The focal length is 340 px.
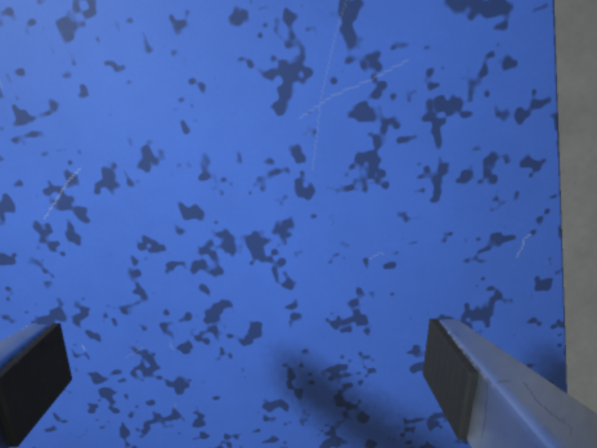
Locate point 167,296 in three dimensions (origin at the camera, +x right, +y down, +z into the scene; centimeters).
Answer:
(-5.4, 3.0, 14.1)

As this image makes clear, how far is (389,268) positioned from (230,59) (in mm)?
97

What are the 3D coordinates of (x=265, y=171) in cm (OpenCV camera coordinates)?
(-1.2, -1.9, 12.6)

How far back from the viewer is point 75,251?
13.3 cm

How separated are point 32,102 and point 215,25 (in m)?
0.069

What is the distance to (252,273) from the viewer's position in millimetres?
138

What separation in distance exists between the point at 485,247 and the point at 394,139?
58mm

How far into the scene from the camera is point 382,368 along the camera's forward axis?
154 mm

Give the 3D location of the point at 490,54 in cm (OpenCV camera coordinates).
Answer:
(6.4, -5.7, 11.6)

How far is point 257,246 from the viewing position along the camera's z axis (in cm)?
13.5

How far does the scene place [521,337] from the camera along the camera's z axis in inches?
5.95

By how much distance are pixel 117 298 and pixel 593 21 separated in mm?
948

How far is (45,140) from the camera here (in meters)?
0.120

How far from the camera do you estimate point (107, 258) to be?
135mm

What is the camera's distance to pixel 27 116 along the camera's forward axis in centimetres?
11.7

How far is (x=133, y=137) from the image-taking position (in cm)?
12.0

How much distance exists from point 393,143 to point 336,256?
0.157ft
